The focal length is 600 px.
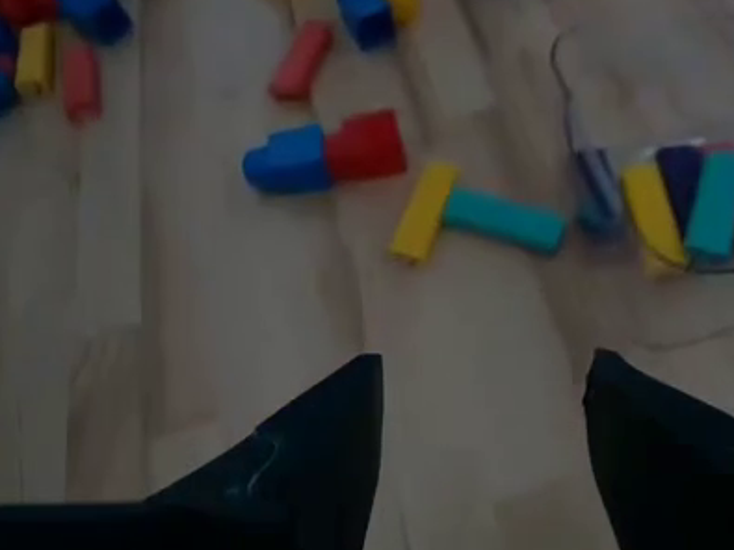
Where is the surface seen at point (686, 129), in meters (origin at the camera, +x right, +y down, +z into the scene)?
(0.226, -0.103, 0.403)

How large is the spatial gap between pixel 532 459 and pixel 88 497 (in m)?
0.25

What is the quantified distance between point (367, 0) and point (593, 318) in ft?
1.00

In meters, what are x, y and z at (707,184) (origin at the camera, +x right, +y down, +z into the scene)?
(0.204, -0.054, 0.341)

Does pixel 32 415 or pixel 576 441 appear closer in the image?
pixel 576 441

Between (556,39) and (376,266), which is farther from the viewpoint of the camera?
(556,39)

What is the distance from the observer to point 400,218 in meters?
0.41

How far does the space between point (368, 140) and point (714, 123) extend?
0.801 ft

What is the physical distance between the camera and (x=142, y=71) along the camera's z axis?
53.1 centimetres

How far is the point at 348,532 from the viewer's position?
0.08 meters

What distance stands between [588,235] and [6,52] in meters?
0.51

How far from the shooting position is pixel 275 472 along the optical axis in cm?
6.5

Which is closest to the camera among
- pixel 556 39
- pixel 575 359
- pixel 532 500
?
pixel 532 500

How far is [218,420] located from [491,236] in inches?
7.94

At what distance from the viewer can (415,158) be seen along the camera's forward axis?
432 mm

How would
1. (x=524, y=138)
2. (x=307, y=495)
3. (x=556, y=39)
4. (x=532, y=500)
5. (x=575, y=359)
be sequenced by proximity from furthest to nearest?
(x=556, y=39) > (x=524, y=138) > (x=575, y=359) > (x=532, y=500) > (x=307, y=495)

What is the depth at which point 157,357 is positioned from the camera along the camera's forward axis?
0.39 metres

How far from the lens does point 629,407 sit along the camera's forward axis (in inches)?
3.18

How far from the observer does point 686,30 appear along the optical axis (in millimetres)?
449

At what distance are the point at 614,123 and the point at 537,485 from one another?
260 mm

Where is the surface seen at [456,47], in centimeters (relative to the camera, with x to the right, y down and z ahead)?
(7.3, -18.4, 48.2)

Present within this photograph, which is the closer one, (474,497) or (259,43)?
(474,497)

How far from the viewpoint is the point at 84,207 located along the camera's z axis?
18.32 inches
